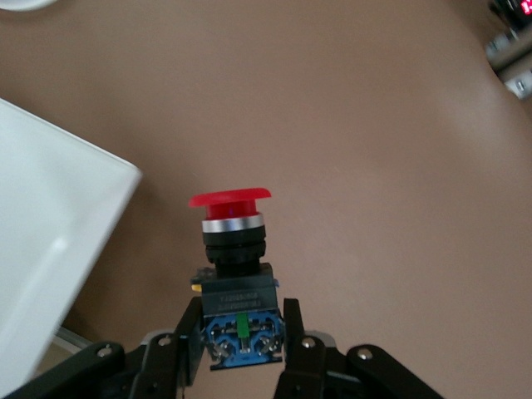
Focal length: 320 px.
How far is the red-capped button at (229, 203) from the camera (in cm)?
14.8
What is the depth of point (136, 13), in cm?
38.3
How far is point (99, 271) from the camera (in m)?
0.365
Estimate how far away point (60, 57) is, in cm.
37.8
